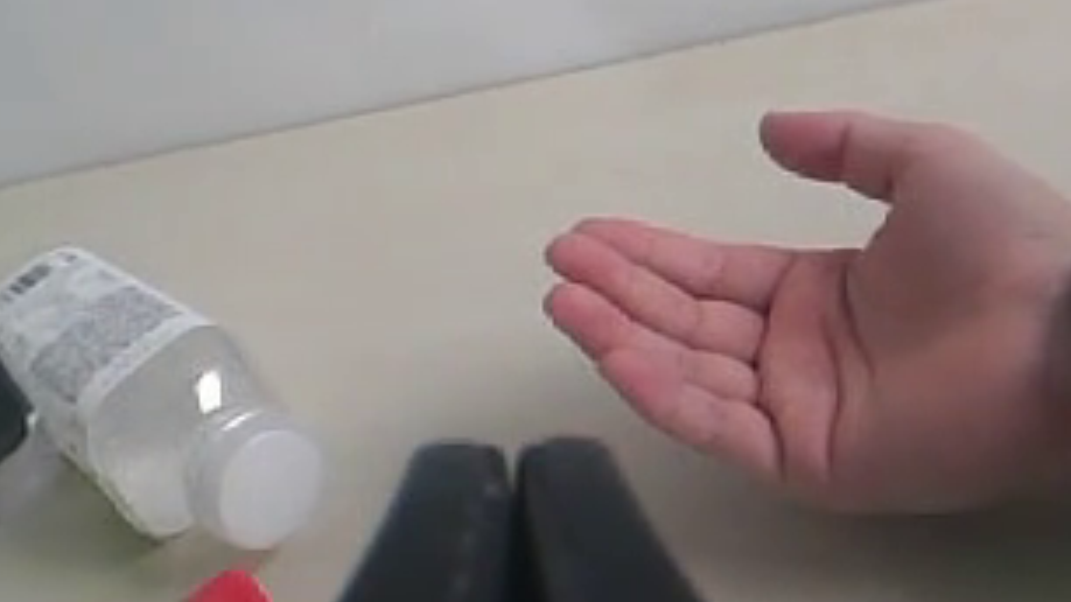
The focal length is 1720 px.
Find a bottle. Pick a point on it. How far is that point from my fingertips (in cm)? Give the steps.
Where the fingertips would meet: pixel (512, 579), depth ~ 12.0 cm
Bottle: pixel (141, 386), depth ~ 55.8 cm
Forward = object depth - fingertip depth = 55.8 - 12.0 = 43.8 cm
Right of the fingertips ~ -11.4 cm
Down from the fingertips ~ 6.1 cm
Total distance = sqrt(forward**2 + right**2 + down**2) = sqrt(43.8**2 + (-11.4)**2 + 6.1**2) = 45.7 cm
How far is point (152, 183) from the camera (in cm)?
81.4
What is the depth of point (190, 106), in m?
0.821
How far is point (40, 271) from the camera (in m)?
0.650
